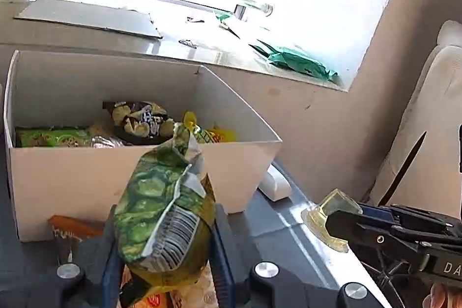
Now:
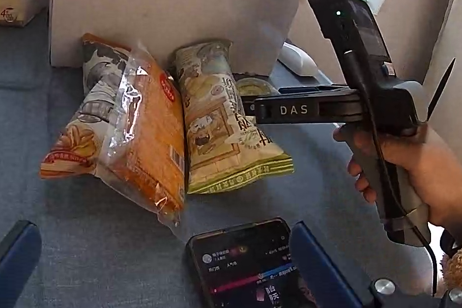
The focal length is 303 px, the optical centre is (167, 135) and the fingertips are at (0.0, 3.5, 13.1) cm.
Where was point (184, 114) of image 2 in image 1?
out of view
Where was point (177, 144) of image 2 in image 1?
out of view
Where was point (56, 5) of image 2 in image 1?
[17, 193]
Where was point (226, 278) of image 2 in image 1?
out of view
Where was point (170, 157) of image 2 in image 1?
out of view
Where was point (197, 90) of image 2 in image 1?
[188, 292]
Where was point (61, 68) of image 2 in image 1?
[31, 242]
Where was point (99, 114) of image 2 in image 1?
out of view
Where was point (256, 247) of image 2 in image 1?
out of view
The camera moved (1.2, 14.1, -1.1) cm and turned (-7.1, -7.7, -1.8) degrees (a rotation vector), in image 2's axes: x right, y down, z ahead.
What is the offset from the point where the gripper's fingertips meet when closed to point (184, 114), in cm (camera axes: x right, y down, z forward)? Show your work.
Match in image 1: out of view, so can't triangulate
Depth by eye: about 25.6 cm
Right of the camera = (x - centre x) * depth / focal length = (184 - 167) * 25.6 / 303 = 1.4 cm
Down from the camera = (y - centre y) * depth / focal length = (114 - 135) * 25.6 / 303 = -1.8 cm
Offset = (right, down, depth) - fingertips = (1.4, -1.8, 25.6) - (0.0, 3.5, 13.1) = (1.4, -5.3, 12.5) cm
Would closing now pinch that exact spot? no
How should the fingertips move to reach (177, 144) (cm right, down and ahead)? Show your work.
Match in image 1: out of view, so can't triangulate
Depth by eye: about 21.9 cm
Right of the camera = (x - centre x) * depth / focal length = (177 - 167) * 21.9 / 303 = 0.7 cm
Down from the camera = (y - centre y) * depth / focal length = (144 - 135) * 21.9 / 303 = 0.7 cm
Offset = (right, down, depth) - fingertips = (0.7, 0.7, 21.9) - (0.0, 3.5, 13.1) = (0.7, -2.8, 8.8) cm
Would closing now pinch that exact spot? no
